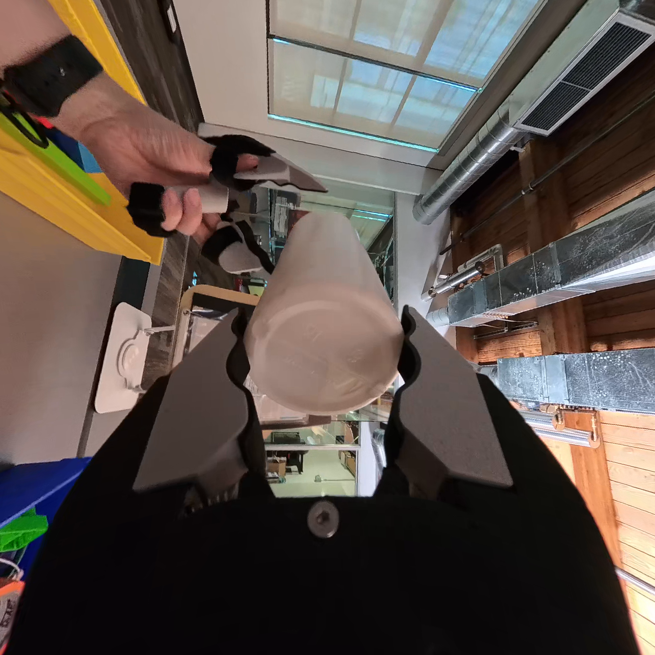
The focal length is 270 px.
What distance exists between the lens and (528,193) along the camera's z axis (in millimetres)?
2337

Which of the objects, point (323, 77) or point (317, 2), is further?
point (323, 77)

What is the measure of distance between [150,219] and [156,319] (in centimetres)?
253.5

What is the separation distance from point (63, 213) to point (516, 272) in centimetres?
244.0

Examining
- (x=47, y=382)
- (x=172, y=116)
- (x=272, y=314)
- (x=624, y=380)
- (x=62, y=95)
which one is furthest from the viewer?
(x=172, y=116)

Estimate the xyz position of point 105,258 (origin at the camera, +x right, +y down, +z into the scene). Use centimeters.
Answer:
(-41.6, -12.9, 51.6)

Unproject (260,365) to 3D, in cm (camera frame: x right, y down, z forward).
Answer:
(-2.8, 1.6, 11.6)

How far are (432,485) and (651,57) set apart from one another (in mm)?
3453

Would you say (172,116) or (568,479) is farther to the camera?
(172,116)

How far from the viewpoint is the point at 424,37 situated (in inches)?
91.36

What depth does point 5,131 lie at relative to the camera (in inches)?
12.36

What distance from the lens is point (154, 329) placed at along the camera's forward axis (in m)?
0.643

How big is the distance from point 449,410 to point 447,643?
0.047 m

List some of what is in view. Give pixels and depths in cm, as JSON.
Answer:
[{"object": "white bottle", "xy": [319, 319], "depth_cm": 10.8}]

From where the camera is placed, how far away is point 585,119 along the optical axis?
7.591 ft

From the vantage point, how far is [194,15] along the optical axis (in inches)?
85.74

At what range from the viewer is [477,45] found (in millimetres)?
2353

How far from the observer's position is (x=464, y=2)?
6.892 feet
